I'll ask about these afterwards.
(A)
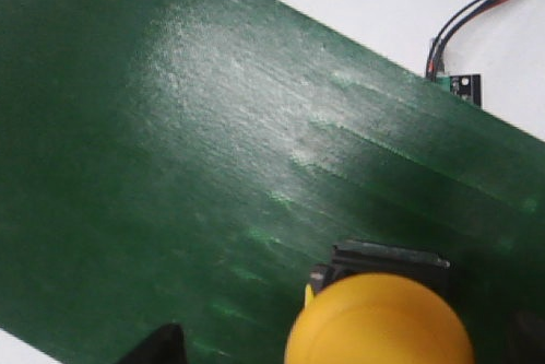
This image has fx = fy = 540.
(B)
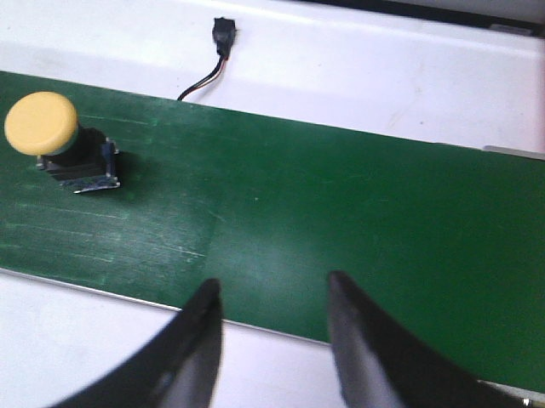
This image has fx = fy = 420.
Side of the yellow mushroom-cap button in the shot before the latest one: right.
